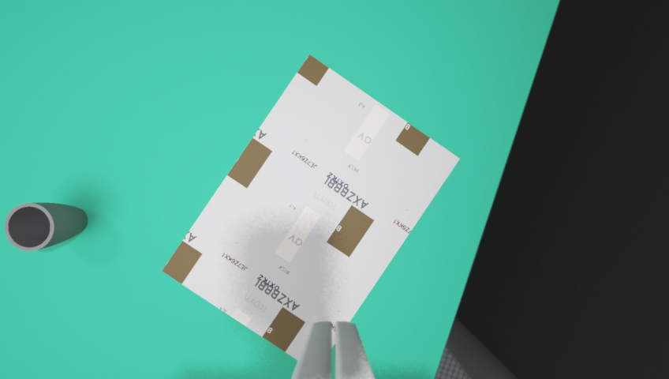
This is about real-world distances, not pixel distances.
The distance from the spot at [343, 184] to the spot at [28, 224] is 32.5 centimeters.
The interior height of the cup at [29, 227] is 6.2 centimeters.
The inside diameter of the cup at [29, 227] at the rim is 3.9 centimeters.
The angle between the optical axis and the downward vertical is 2°.
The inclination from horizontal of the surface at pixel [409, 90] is 0°.
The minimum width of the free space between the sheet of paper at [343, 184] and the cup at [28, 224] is 9.5 centimeters.
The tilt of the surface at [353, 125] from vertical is 90°.
